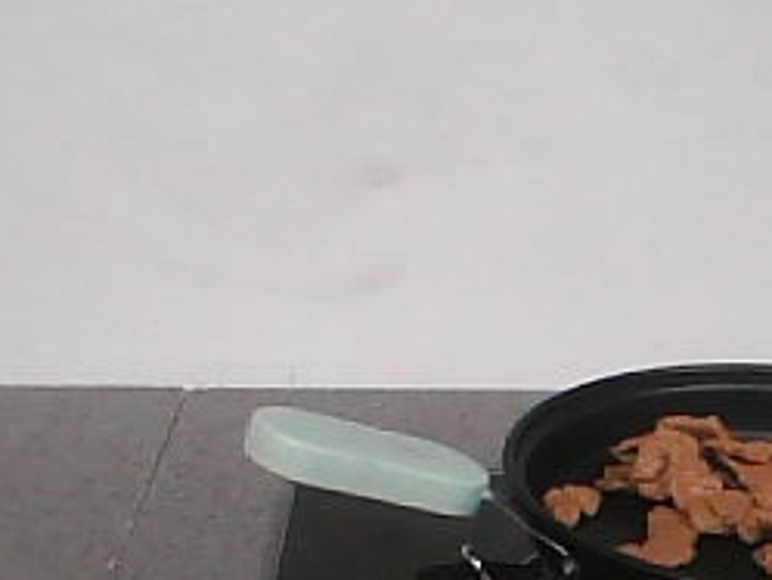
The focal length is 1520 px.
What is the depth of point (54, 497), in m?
0.61
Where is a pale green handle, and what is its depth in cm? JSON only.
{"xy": [323, 451], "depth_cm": 37.3}
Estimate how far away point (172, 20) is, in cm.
64.1
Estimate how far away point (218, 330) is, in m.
0.70
